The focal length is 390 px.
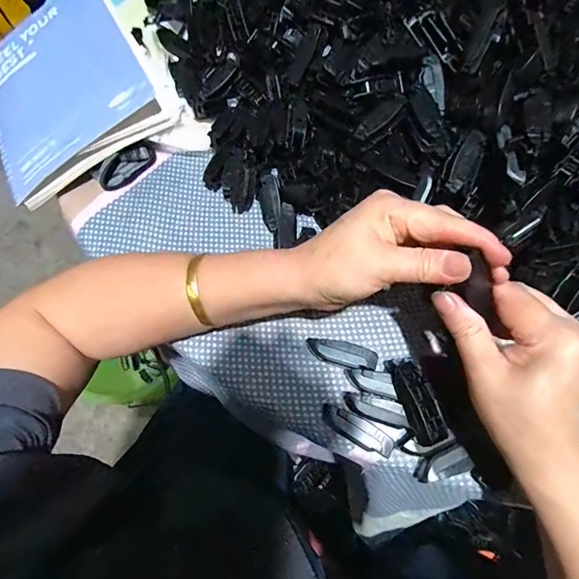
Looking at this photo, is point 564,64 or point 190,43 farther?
point 190,43

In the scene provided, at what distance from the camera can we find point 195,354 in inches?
12.41

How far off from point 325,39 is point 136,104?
176 mm

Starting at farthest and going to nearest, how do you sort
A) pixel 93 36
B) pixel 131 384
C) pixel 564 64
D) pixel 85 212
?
pixel 131 384 → pixel 93 36 → pixel 85 212 → pixel 564 64

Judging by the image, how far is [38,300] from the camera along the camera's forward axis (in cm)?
27.7

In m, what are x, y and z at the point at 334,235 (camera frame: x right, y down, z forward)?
(0.026, -0.031, 0.225)

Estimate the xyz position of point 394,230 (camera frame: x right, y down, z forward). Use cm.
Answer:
(6.1, -3.4, 22.3)

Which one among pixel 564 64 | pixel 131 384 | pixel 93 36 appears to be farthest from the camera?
pixel 131 384

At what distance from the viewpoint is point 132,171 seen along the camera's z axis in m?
0.39

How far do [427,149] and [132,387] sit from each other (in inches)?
28.77

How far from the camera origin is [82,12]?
46.0 centimetres

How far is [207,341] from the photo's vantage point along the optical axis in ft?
1.04

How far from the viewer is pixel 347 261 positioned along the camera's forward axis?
0.725ft

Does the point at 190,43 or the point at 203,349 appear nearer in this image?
the point at 203,349

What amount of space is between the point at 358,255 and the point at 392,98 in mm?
161

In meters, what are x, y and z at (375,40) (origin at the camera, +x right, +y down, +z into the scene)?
(0.068, -0.199, 0.308)

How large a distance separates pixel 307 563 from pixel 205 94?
0.50 meters

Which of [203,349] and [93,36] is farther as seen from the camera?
[93,36]

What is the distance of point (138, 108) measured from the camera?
0.35 m

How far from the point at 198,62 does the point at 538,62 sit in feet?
1.00

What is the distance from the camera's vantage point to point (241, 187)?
0.35 meters

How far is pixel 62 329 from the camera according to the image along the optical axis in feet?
0.91

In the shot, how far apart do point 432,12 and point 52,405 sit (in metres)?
0.39
